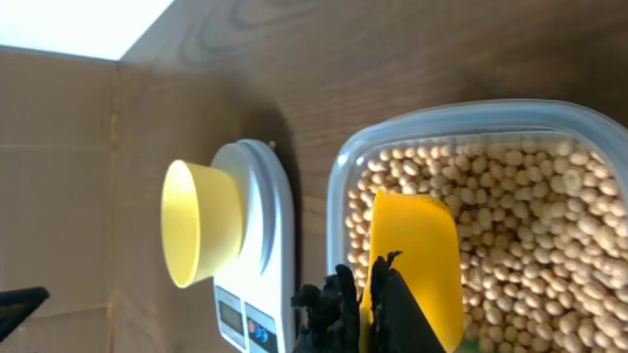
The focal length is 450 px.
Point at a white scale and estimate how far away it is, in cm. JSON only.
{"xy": [253, 282], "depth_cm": 42.5}
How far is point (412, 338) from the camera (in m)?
0.07
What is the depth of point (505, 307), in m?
0.20
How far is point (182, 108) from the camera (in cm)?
68.4
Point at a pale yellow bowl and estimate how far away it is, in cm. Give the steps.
Location: (201, 210)
Endpoints: (202, 166), (202, 278)
Size in the image = 278 − 166 = 112 px
Real size ≈ 10.0 cm
Distance from the camera = focal length × real size / size in the image = 450 × 10.0 / 112 = 40.2 cm
